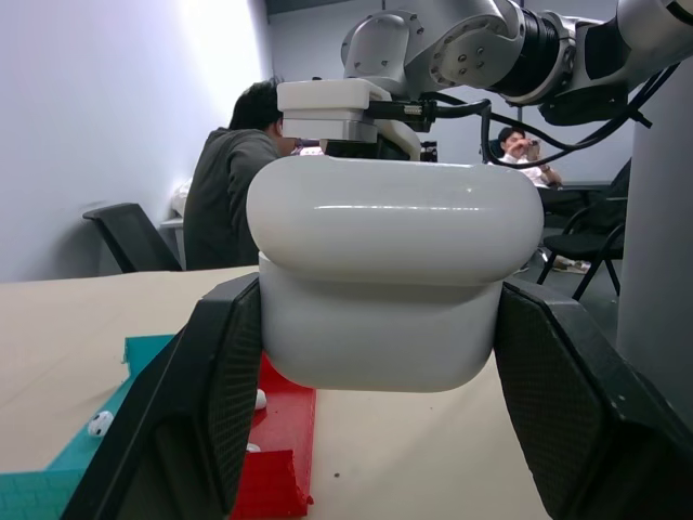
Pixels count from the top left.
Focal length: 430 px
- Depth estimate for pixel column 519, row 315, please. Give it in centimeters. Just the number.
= 8.2
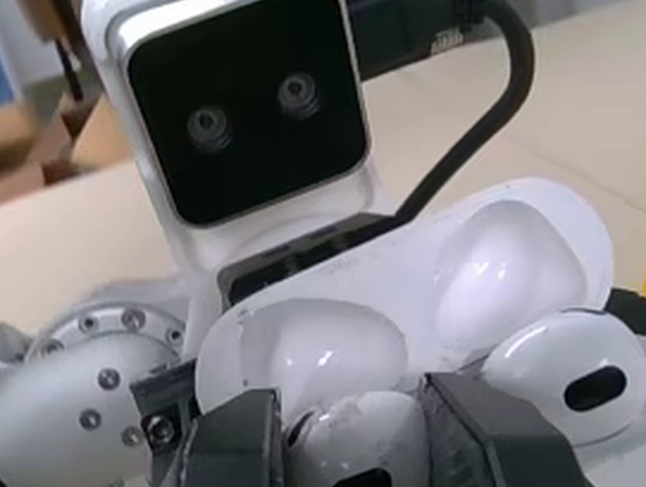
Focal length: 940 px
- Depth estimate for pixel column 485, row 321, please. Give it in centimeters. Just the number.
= 11.6
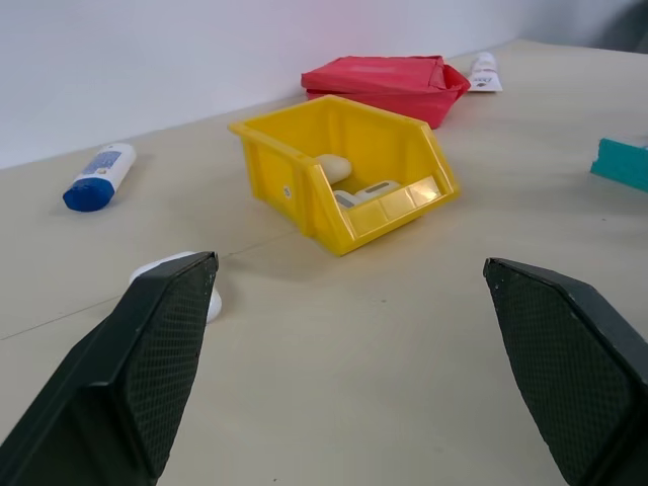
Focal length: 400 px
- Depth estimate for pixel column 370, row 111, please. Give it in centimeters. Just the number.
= 37.1
